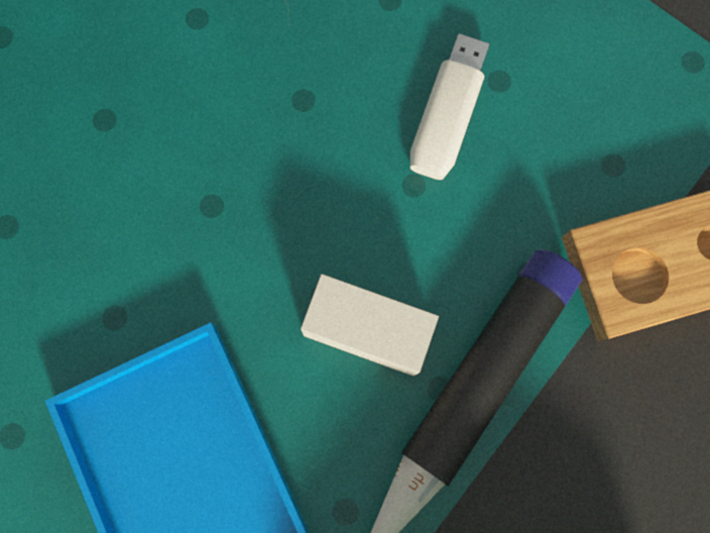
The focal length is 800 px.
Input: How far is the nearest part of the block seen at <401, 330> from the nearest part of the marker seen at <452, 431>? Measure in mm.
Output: 10
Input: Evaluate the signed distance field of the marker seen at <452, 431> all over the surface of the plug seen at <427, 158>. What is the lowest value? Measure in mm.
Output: 41
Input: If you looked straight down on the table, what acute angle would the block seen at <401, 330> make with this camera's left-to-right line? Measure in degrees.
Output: 20
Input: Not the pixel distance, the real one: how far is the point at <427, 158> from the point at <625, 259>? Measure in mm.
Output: 77
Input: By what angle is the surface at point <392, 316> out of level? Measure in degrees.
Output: 0
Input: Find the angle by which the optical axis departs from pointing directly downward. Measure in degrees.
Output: 11
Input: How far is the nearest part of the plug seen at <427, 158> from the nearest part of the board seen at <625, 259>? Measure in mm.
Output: 46
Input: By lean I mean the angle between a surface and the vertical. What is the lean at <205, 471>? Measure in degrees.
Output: 90
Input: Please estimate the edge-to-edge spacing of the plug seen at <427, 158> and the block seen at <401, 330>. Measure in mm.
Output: 50
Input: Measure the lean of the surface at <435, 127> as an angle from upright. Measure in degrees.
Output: 89
